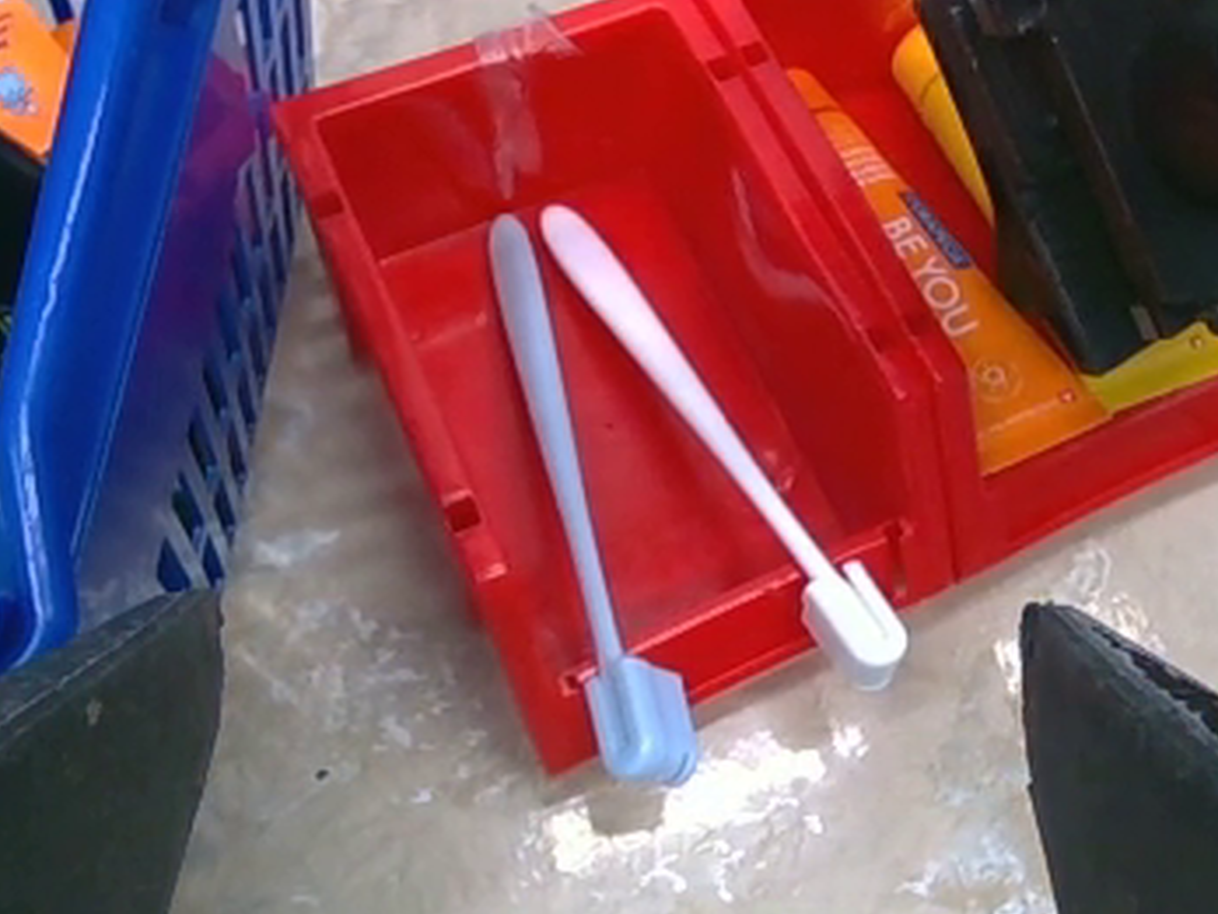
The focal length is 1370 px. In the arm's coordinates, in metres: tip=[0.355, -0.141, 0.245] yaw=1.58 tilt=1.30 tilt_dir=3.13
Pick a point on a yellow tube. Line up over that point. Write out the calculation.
Yellow tube: pixel (1030, 397)
Going straight down, the gripper lands at: (590, 889)
Offset right in the picture ~ 0.116 m
Offset up in the picture ~ 0.123 m
Picture right, in the arm's axes = (cos(yaw), sin(yaw)) = (cos(1.58), sin(1.58)) = (-0.009, 1.000)
Picture up, in the arm's axes = (-sin(yaw), cos(yaw)) = (-1.000, -0.009)
Move = offset right * picture right + offset up * picture up = 0.116 * (-0.009, 1.000) + 0.123 * (-1.000, -0.009) = (-0.124, 0.115) m
Goal = tip + move = (0.355, -0.141) + (-0.124, 0.115) = (0.231, -0.026) m
Distance to move = sqrt((-0.124)**2 + 0.115**2) = 0.169 m
Lined up before the move (within 0.02 m)? 0.169 >= 0.02, so no
